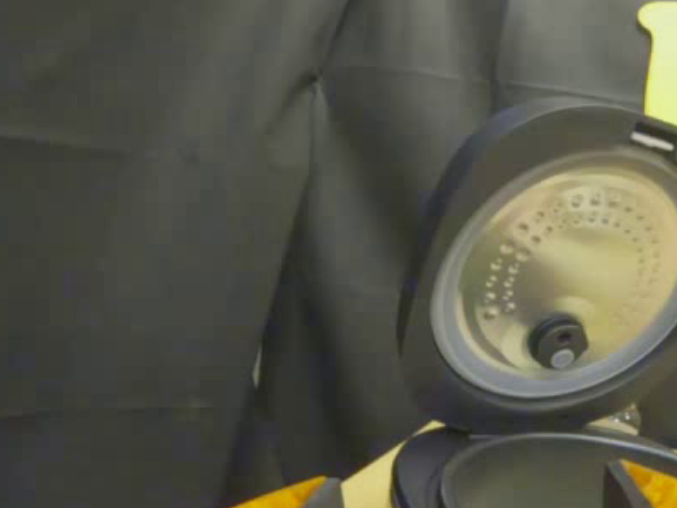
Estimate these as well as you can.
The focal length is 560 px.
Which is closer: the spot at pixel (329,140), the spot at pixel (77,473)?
spot at pixel (77,473)
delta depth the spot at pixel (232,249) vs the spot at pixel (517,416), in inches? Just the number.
18.6
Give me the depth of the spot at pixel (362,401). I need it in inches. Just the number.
38.3
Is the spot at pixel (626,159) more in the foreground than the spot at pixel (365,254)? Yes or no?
yes
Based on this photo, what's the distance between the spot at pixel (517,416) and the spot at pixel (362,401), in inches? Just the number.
23.8
